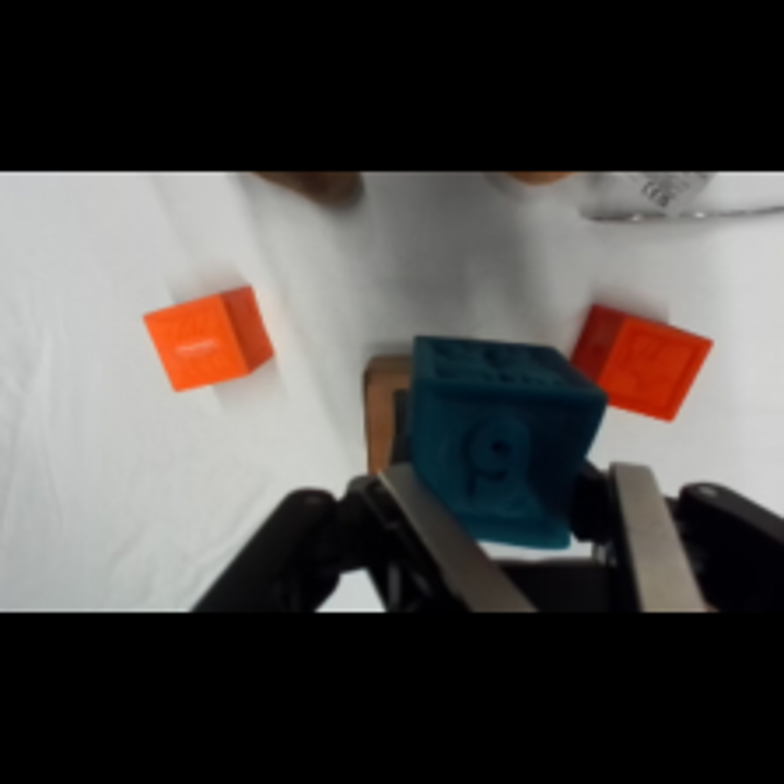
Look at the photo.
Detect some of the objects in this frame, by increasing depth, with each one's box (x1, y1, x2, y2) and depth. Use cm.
1. orange cube block: [570, 308, 714, 420], 26.2 cm
2. orange cube block: [144, 287, 273, 392], 26.9 cm
3. brown wooden block: [364, 357, 413, 472], 28.2 cm

